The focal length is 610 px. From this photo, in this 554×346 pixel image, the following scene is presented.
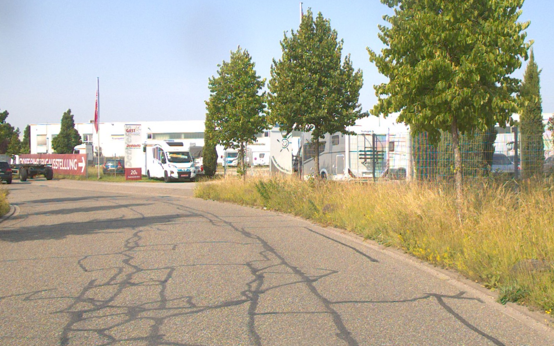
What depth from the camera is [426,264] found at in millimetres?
8443

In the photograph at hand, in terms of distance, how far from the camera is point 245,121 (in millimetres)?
23535

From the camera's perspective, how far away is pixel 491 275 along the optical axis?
22.8ft

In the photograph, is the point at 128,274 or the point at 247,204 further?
the point at 247,204

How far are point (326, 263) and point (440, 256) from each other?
5.17 feet

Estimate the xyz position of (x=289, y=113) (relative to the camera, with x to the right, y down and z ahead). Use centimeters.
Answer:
(36, -160, 1706)

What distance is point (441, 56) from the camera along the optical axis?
31.2ft

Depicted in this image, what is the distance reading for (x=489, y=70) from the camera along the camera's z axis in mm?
9490

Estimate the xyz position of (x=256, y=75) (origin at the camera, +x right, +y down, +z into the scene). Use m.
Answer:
(-0.84, -3.77, 24.53)

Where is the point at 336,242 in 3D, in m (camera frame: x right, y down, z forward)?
(1.03, 1.15, 10.52)

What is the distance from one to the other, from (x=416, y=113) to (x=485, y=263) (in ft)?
12.0

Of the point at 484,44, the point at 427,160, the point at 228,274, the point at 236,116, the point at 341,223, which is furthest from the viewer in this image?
the point at 236,116

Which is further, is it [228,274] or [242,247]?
[242,247]

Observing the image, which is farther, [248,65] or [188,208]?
[248,65]

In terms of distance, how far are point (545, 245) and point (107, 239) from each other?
7.68 meters

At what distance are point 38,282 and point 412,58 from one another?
667cm

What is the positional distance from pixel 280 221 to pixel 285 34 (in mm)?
5928

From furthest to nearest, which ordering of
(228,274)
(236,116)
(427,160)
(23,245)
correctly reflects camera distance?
(236,116) → (427,160) → (23,245) → (228,274)

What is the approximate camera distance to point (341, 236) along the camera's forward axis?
11408mm

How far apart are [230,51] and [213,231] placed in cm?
1374

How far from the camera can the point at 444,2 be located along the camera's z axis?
31.7 feet

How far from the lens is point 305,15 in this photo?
1758 cm

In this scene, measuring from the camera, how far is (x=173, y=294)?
6.60 metres
